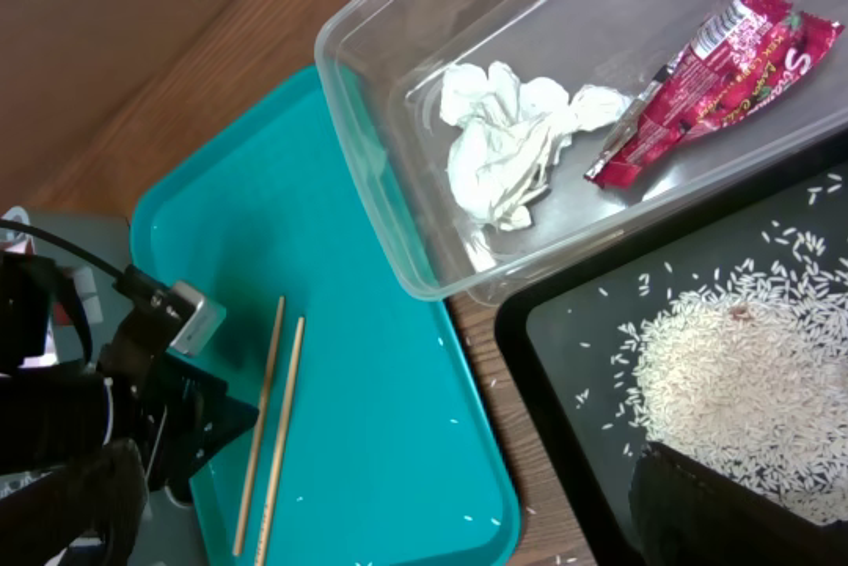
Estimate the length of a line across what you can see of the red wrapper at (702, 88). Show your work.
Actual size ≈ 4.8 cm
Edge pixels: (677, 56), (731, 123)
Apparent size = sqrt((731 - 677)^2 + (123 - 56)^2) = 86 px
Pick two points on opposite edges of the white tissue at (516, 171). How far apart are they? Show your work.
Actual size ≈ 10.0 cm
Edge pixels: (503, 228), (539, 80)
Apparent size = sqrt((539 - 503)^2 + (228 - 80)^2) = 152 px
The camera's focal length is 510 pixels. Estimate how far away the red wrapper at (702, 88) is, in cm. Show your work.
Distance = focal length * actual size / apparent size = 510 * 4.8 / 86 = 28.5 cm
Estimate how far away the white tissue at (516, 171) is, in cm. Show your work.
Distance = focal length * actual size / apparent size = 510 * 10.0 / 152 = 33.6 cm
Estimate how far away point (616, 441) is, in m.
0.32
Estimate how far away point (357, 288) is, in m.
0.41
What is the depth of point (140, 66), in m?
0.53
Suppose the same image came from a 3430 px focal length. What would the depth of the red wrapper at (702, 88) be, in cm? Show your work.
Distance = focal length * actual size / apparent size = 3430 * 4.8 / 86 = 191.4 cm
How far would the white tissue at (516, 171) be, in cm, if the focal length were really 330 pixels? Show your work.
Distance = focal length * actual size / apparent size = 330 * 10.0 / 152 = 21.7 cm
